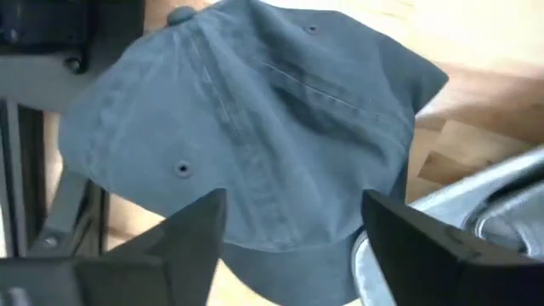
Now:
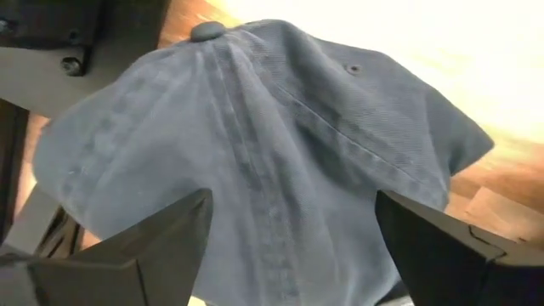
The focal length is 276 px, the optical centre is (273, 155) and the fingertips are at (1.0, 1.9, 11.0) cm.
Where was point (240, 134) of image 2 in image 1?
[219, 98]
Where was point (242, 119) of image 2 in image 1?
[219, 85]
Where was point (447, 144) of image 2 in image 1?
[405, 83]
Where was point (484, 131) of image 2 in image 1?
[437, 67]
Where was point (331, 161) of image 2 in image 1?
[302, 110]
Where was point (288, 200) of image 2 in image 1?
[267, 147]
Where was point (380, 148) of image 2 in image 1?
[341, 93]
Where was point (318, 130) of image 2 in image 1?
[289, 86]
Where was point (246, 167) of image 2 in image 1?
[227, 127]
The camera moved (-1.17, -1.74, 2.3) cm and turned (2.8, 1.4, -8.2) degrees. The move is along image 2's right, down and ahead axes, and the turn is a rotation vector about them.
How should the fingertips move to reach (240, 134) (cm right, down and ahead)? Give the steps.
Same point in image 1: (219, 98)
Lens distortion: small
Without the rotation = (219, 98) rotated by (-2.8, -1.4, 8.2) degrees = (220, 104)
Shift in y = 104 - 134 = -30 px
Pixels from centre = 104 - 155 = -51 px
Depth = (focal length * move down - pixels from centre * move ahead) / shift = (276 * (-1.74) - (-51) * 2.3) / (-30) = (-480.24 - (-117.3)) / (-30) = -362.94 / (-30) = 12.1 cm
Right of the camera = (x - centre x) * depth / focal length = (240 - 273) * 12.1 / 276 = -1.4 cm
Down from the camera = (y - centre y) * depth / focal length = (134 - 155) * 12.1 / 276 = -0.9 cm
Offset = (right, down, depth) - fingertips = (-1.4, -0.9, 12.1) - (1.0, 1.9, 11.0) = (-2.4, -2.8, 1.1) cm
Would the fingertips close on that exact spot? no
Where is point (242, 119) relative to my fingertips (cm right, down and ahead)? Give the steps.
Same point in image 1: (219, 85)
Lens distortion: small
Without the rotation = (219, 85) rotated by (-2.8, -1.4, 8.2) degrees = (222, 91)
Shift in y = 91 - 119 = -28 px
Pixels from centre = 91 - 155 = -64 px
Depth = (focal length * move down - pixels from centre * move ahead) / shift = (276 * (-1.74) - (-64) * 2.3) / (-28) = (-480.24 - (-147.2)) / (-28) = -333.04 / (-28) = 11.9 cm
Right of the camera = (x - centre x) * depth / focal length = (242 - 273) * 11.9 / 276 = -1.3 cm
Down from the camera = (y - centre y) * depth / focal length = (119 - 155) * 11.9 / 276 = -1.6 cm
Offset = (right, down, depth) - fingertips = (-1.3, -1.6, 11.9) - (1.0, 1.9, 11.0) = (-2.3, -3.5, 0.9) cm
Would the fingertips close on that exact spot? no
